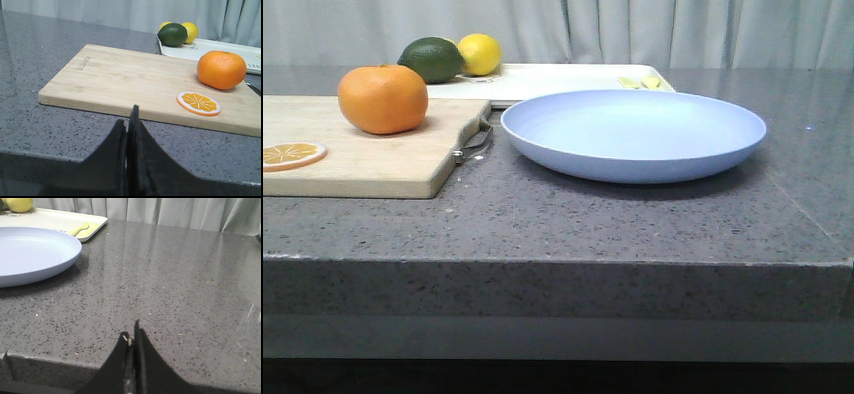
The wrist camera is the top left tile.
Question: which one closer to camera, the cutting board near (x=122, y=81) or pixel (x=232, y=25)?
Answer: cutting board near (x=122, y=81)

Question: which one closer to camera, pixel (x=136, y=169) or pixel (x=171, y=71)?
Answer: pixel (x=136, y=169)

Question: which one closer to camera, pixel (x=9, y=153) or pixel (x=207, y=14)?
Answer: pixel (x=9, y=153)

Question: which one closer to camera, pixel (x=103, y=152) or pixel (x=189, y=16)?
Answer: pixel (x=103, y=152)

